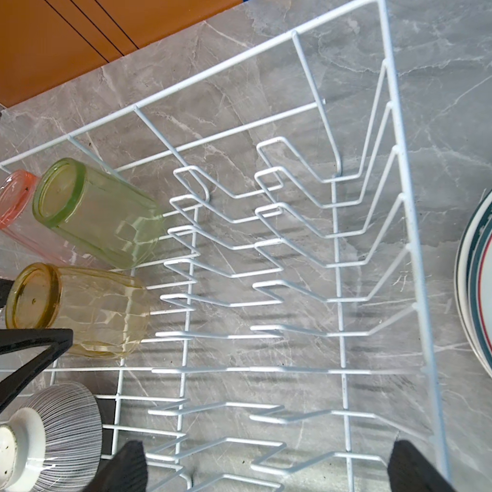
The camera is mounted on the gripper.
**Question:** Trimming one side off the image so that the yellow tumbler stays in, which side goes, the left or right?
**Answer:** Right

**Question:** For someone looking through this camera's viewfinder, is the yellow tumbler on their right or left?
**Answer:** Left

